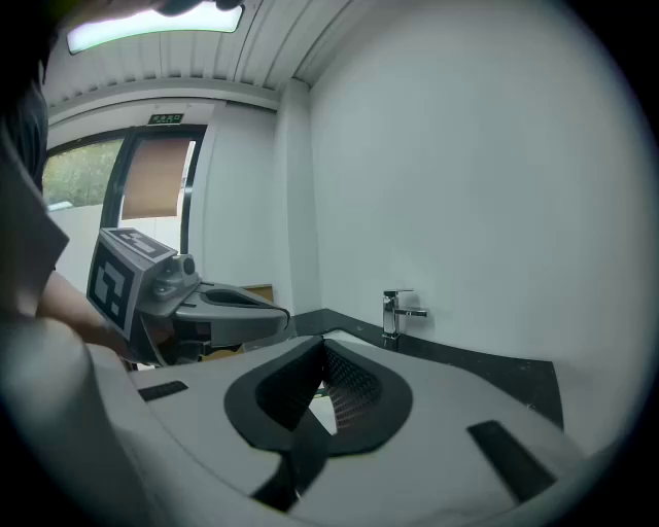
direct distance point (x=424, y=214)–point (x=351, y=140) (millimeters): 546
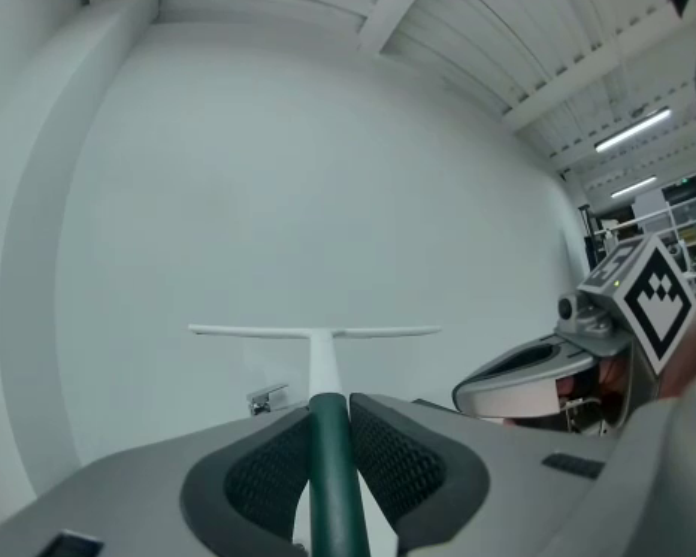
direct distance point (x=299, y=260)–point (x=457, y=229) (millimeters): 737
